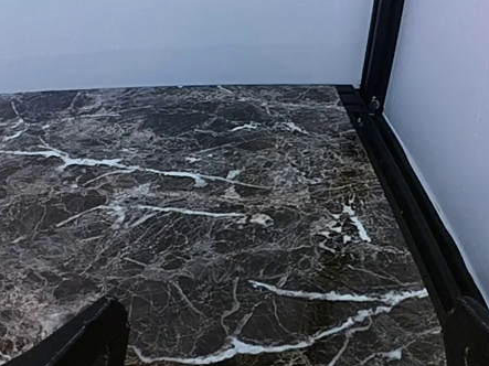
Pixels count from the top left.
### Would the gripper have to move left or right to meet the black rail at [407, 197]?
right

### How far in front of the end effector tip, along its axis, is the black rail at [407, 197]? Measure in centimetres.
20.5cm

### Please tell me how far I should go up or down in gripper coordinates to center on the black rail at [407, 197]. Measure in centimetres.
down by 10.6cm

